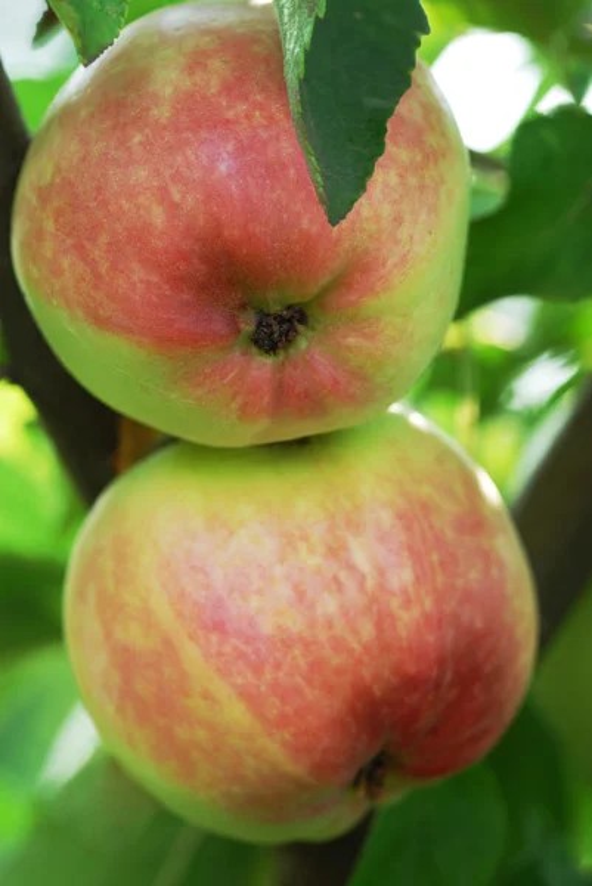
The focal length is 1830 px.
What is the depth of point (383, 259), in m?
0.269
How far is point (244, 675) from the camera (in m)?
0.285
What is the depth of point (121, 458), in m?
0.332
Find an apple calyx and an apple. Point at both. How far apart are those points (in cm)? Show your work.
Apple calyx: at (278, 328), depth ≈ 27.7 cm
Apple: at (300, 625), depth ≈ 28.3 cm
Offset in the image plane ≈ 4.6 cm
Depth offset = 28.3 - 27.7 = 0.6 cm
Total distance = sqrt(offset in the image plane^2 + depth offset^2) = sqrt(4.6^2 + 0.6^2) = 4.6 cm
